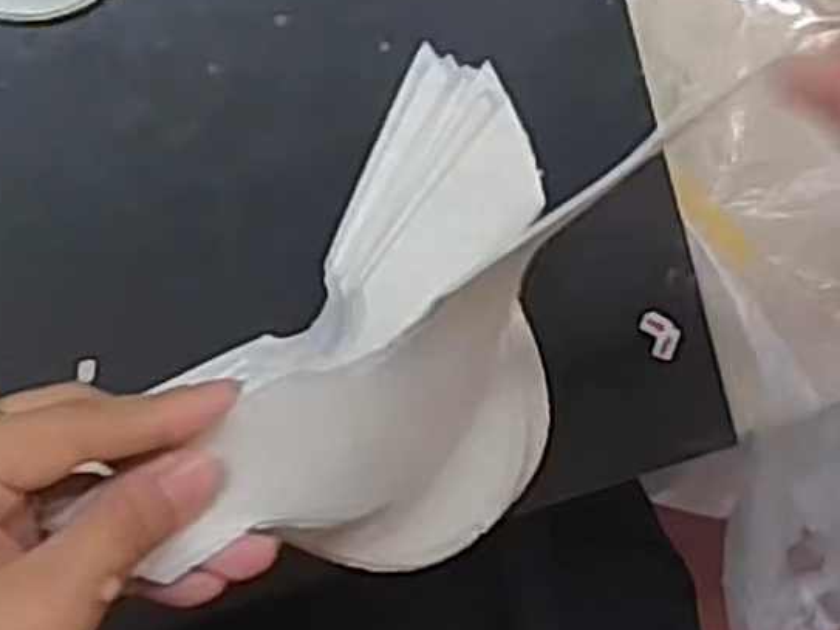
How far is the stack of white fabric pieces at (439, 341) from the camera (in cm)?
33.8
